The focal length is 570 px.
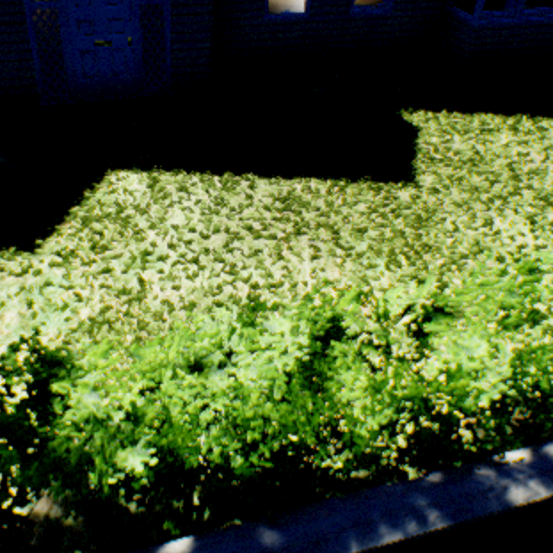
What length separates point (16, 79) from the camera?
950 cm

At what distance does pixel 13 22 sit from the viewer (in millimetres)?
8844

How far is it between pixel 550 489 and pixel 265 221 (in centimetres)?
447

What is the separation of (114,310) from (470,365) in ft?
12.6

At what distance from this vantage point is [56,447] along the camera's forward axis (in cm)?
334

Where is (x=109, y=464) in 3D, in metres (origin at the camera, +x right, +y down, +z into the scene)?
(-0.98, 1.06, 3.36)

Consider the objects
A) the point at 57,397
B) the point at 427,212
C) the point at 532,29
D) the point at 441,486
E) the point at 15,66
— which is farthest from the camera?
the point at 532,29

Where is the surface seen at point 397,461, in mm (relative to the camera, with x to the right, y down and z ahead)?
(861, 1325, 4573)

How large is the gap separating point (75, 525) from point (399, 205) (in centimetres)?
584

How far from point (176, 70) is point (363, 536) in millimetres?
8903

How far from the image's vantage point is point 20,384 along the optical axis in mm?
5530

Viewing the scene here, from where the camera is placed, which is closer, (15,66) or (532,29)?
(15,66)

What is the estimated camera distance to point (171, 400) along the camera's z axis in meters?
3.62

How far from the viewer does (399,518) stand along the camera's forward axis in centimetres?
419

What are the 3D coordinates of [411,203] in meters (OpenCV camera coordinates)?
(1.92, -1.11, 8.43)

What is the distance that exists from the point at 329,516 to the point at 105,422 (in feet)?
5.48

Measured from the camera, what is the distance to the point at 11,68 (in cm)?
934

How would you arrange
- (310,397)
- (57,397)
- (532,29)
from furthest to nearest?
(532,29), (57,397), (310,397)

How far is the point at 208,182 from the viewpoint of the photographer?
833 centimetres

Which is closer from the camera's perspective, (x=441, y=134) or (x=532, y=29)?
(x=441, y=134)

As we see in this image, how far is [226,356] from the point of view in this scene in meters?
4.02

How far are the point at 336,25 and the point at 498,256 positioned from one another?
23.6 ft
